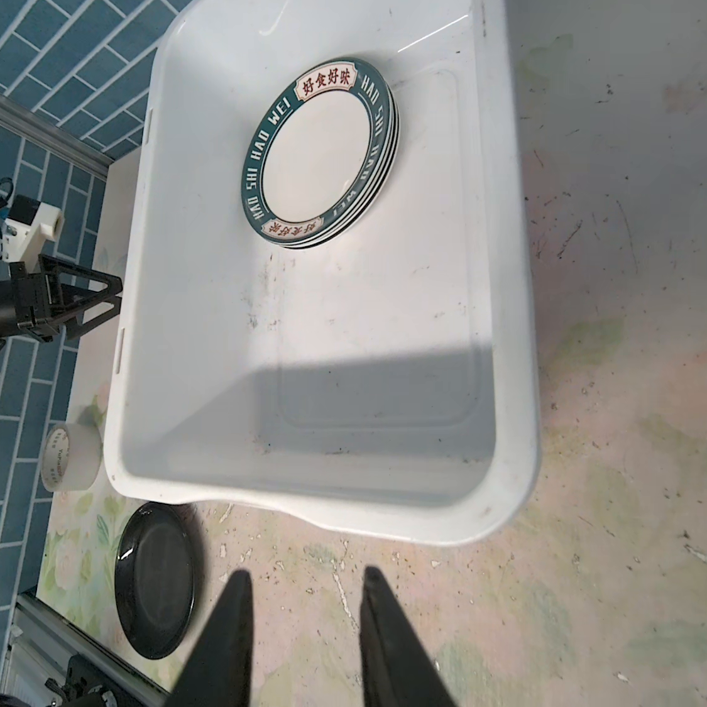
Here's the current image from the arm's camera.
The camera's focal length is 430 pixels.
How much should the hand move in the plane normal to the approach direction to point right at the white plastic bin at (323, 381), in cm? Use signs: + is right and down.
(2.9, 12.0)
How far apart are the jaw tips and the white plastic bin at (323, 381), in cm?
30.9
